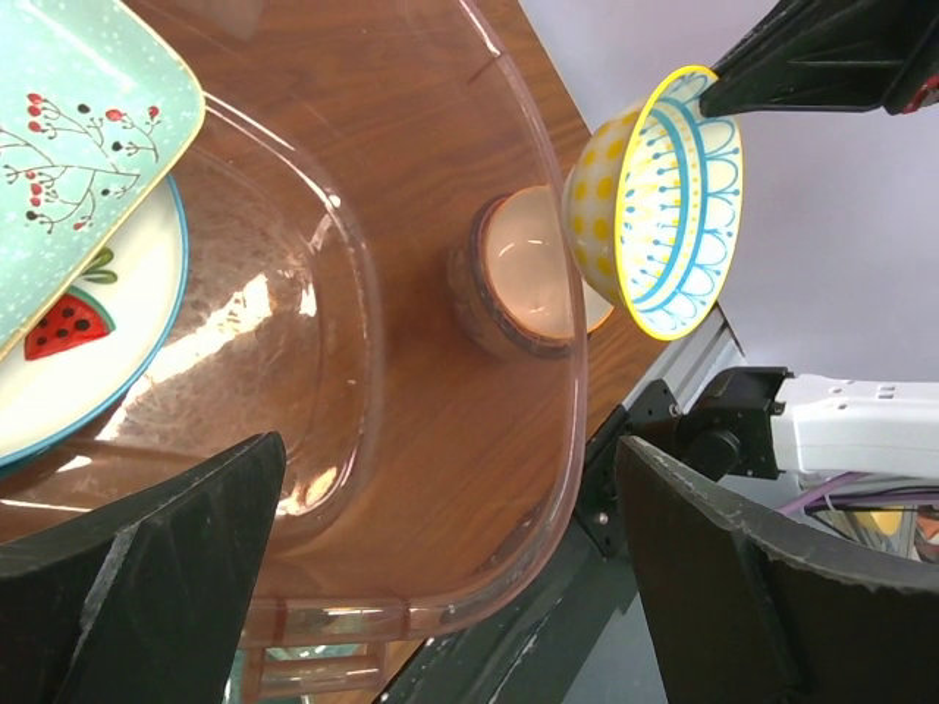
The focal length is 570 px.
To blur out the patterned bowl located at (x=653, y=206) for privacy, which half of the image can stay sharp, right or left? left
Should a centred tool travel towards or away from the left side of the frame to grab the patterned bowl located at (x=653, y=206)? away from
